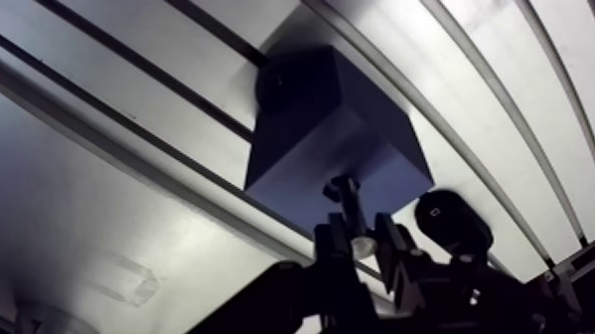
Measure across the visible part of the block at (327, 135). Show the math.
True size ≈ 10.1 cm
Opposite edges: (250, 155), (407, 116)
Size in the image = √((407 - 250)² + (155 - 116)²) = 162 px
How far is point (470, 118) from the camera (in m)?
0.25
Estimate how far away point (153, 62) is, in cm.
22.3
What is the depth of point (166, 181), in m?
0.29
